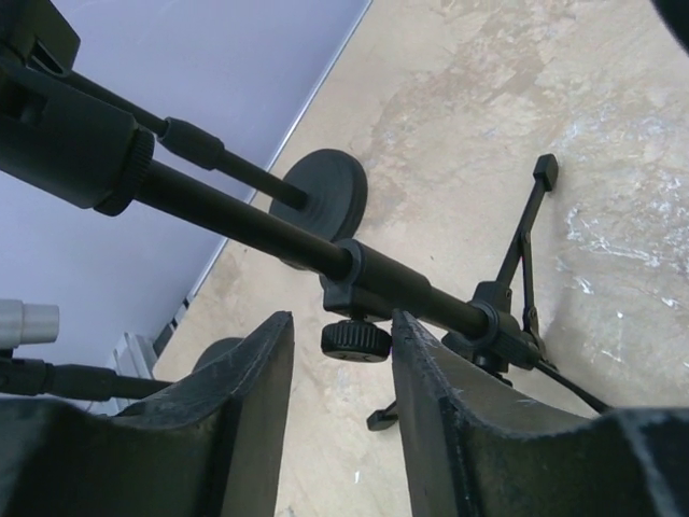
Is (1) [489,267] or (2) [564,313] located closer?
(2) [564,313]

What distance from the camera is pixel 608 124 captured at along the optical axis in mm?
267

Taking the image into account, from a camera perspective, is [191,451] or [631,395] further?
[631,395]

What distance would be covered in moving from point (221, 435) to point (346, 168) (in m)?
0.332

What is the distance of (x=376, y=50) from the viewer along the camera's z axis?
1.425 ft

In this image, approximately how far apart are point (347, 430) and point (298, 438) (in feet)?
0.159

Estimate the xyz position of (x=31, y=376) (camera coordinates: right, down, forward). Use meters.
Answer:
(-0.204, 0.077, 0.300)

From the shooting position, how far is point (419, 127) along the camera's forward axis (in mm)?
366

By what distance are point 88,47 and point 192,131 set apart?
0.620 ft

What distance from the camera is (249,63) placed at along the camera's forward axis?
1.624ft

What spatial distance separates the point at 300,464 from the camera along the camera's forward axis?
1.117 feet

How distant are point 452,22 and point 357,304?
311mm

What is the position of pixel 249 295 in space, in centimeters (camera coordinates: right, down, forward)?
(-9.1, 3.6, 44.9)

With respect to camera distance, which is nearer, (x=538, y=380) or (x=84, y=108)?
(x=84, y=108)

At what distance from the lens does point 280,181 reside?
0.379 m

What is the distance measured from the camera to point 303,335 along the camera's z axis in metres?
0.382

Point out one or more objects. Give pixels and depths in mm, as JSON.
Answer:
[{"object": "tripod stand", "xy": [234, 215], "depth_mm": 135}, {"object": "small knob", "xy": [355, 339], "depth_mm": 157}]

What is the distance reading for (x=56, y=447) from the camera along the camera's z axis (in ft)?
0.121
